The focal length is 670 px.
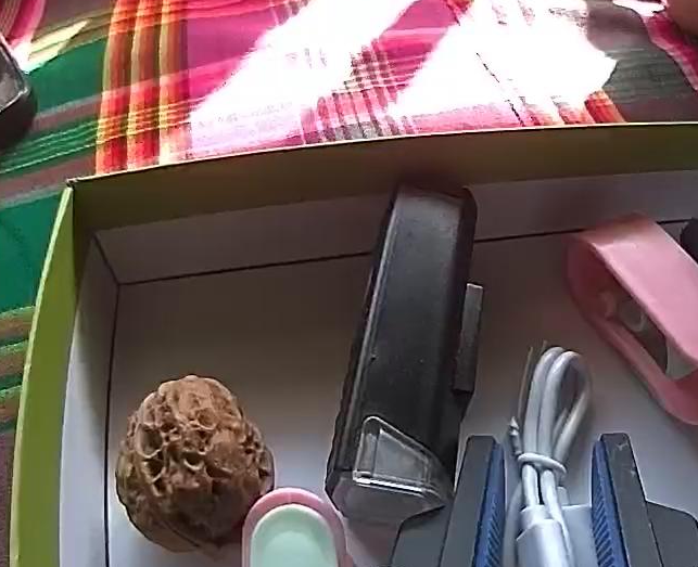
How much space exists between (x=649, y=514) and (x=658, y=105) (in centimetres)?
14.8

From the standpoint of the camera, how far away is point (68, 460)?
113 mm

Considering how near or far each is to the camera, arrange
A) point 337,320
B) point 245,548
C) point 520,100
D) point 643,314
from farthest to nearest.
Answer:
point 520,100, point 337,320, point 643,314, point 245,548

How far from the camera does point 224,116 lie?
0.191 meters

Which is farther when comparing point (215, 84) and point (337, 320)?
point (215, 84)

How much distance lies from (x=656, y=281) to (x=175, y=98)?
0.492 feet

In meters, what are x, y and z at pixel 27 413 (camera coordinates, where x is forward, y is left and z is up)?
(0.101, 0.055, -0.020)

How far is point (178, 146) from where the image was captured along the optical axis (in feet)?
0.604

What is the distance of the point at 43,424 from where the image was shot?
106 millimetres

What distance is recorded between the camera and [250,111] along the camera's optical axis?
0.628 ft

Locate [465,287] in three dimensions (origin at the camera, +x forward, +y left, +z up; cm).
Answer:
(12.5, -2.2, -0.1)

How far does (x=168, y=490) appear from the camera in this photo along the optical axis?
10.1 centimetres

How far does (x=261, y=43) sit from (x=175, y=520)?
0.160 m

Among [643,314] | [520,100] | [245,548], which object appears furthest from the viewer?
[520,100]

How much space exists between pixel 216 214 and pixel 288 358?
3.4 cm

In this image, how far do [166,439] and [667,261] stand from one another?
0.100 meters

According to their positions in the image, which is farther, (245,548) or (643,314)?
(643,314)

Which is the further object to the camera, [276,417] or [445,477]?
[276,417]

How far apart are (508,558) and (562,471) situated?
0.020 metres

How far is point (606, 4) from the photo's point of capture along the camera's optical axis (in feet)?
0.739

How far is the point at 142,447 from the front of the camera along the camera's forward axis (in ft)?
0.348

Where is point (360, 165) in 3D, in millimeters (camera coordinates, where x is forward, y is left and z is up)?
(135, -2, 24)

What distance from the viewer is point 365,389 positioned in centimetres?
10.8
